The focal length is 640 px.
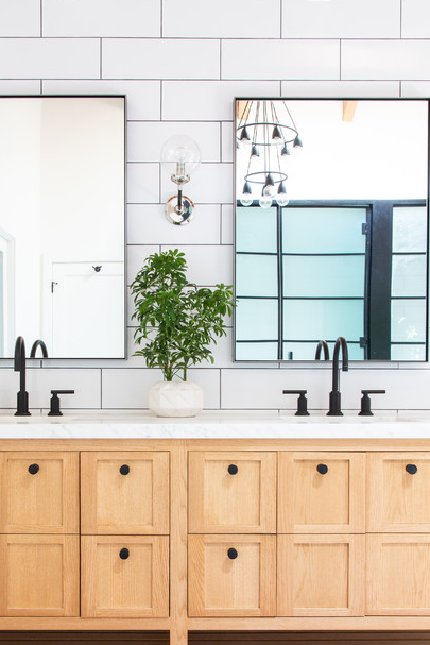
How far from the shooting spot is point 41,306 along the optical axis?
247cm

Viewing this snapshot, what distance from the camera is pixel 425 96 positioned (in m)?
2.63

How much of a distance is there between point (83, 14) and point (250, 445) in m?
1.78

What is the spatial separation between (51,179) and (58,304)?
18.9 inches

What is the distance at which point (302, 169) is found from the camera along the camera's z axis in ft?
8.45

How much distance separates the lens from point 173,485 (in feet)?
6.24

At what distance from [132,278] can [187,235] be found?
0.28 metres

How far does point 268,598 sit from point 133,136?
176 cm

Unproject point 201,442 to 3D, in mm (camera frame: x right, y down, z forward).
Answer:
(-42, 367, 1927)

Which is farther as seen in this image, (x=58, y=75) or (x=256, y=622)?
(x=58, y=75)

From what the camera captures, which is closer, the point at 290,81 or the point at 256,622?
the point at 256,622

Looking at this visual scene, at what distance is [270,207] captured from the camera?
2552 millimetres

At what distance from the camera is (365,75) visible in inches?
103

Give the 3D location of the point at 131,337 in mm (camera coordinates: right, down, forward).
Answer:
(-329, 61, 2498)

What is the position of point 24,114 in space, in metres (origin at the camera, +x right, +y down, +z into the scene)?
(-0.73, -0.79, 2.51)

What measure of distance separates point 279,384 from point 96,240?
0.91m

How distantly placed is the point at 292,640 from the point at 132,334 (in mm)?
1282

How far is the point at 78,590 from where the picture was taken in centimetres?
187

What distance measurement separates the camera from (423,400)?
255cm

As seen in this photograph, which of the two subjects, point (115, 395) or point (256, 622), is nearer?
point (256, 622)

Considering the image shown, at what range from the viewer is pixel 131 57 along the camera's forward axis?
2.57 metres
